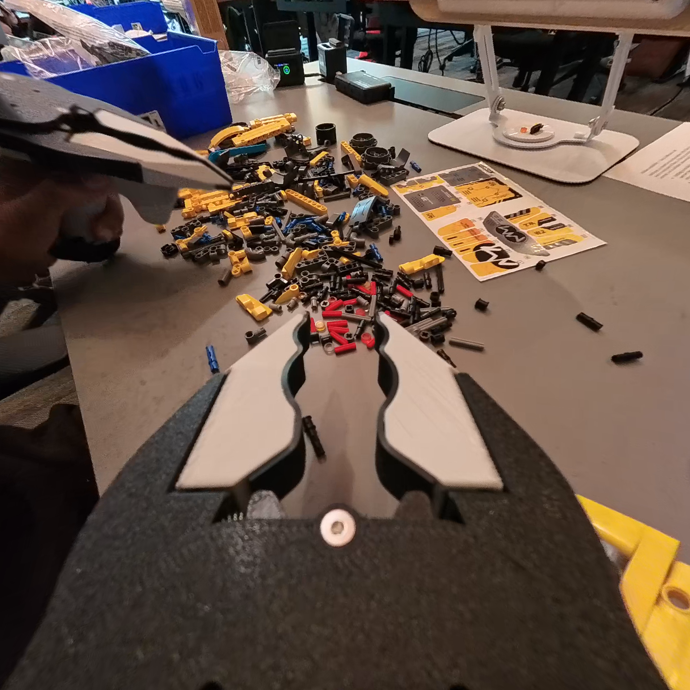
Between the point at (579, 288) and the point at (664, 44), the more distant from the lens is the point at (664, 44).
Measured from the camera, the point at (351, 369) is 20.2cm away.
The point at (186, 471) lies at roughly 6.6cm from the camera.
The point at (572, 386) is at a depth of 18.3cm.
